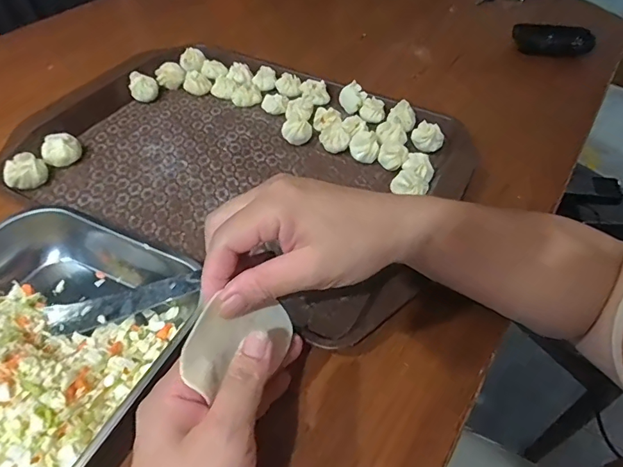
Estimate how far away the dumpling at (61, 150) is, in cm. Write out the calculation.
Opposite edges: (40, 150), (83, 150)
Physical size ≈ 4.1 cm
Size in the image = 83 − 40 = 43 px
Focal length ≈ 450 px
Distance from the camera = focal length × physical size / size in the image = 450 × 4.1 / 43 = 42.9 cm
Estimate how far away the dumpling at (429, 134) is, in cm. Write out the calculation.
Opposite edges: (410, 137), (444, 137)
Physical size ≈ 3.6 cm
Size in the image = 444 − 410 = 34 px
Distance from the camera = focal length × physical size / size in the image = 450 × 3.6 / 34 = 47.6 cm
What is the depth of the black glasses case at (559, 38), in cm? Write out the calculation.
Opposite edges: (512, 38), (595, 43)
Physical size ≈ 12.4 cm
Size in the image = √((595 − 512)² + (43 − 38)²) = 83 px
Distance from the camera = focal length × physical size / size in the image = 450 × 12.4 / 83 = 67.2 cm
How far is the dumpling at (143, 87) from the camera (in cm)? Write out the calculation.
Opposite edges: (144, 74), (144, 103)
Physical size ≈ 3.4 cm
Size in the image = 103 − 74 = 29 px
Distance from the camera = focal length × physical size / size in the image = 450 × 3.4 / 29 = 52.8 cm
